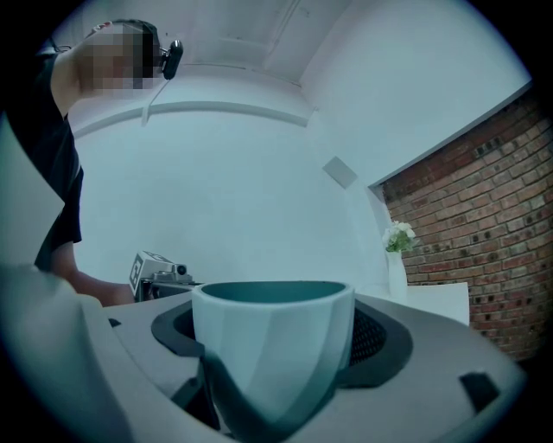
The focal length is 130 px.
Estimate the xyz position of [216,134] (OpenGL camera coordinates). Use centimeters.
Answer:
(-34.7, 49.9, -62.1)

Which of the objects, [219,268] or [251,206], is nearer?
[219,268]

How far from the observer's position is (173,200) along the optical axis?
466 mm

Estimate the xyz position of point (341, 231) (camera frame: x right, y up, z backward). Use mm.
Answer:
(385, -56, -733)

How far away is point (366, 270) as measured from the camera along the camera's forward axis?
28.19 inches

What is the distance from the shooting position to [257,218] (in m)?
0.579

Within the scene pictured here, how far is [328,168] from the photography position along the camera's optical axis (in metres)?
0.785

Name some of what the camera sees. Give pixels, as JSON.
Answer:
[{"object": "cup wall", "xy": [271, 346]}]

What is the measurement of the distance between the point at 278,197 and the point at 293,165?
0.253 m

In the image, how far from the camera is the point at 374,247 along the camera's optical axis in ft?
2.203

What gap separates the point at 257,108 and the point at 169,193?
0.797 meters

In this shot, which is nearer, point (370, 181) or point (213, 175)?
point (213, 175)

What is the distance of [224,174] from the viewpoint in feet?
1.898

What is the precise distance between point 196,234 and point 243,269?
0.234 meters

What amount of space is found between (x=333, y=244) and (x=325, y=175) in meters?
0.458

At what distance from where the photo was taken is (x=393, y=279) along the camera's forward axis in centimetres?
45.8

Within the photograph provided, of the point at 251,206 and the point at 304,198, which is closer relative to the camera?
the point at 251,206

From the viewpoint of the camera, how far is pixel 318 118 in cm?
78.9
